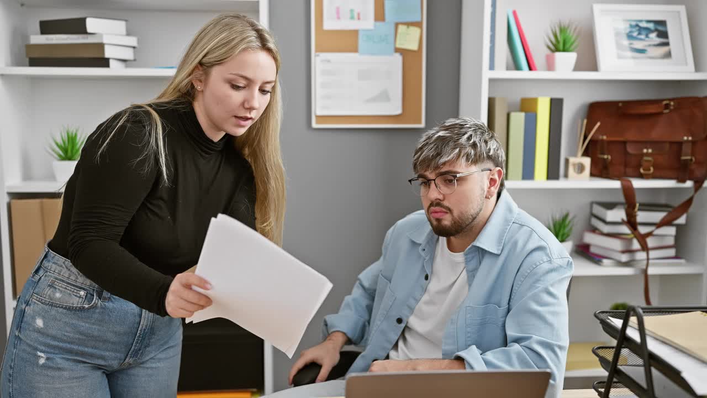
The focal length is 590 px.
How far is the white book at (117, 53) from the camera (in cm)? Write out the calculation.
Opposite edges: (103, 51), (134, 54)
Real size: about 12.3 cm
Size in the image = sqrt((134 - 103)^2 + (54 - 51)^2) = 31 px
Distance = focal length * real size / size in the image = 590 * 12.3 / 31 = 234.1 cm
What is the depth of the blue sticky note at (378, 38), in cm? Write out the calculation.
Opposite edges: (358, 38), (394, 38)
Real size: about 15.6 cm
Size in the image = 394 - 358 = 36 px
Distance = focal length * real size / size in the image = 590 * 15.6 / 36 = 255.7 cm
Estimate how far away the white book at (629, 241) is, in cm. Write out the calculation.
Opposite edges: (582, 239), (674, 245)
Real size: about 38.5 cm
Size in the image = sqrt((674 - 582)^2 + (245 - 239)^2) = 92 px
Distance = focal length * real size / size in the image = 590 * 38.5 / 92 = 246.9 cm
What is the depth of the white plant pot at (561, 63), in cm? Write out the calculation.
Opposite edges: (546, 61), (576, 61)
Real size: about 12.1 cm
Size in the image = 576 - 546 = 30 px
Distance = focal length * real size / size in the image = 590 * 12.1 / 30 = 238.0 cm
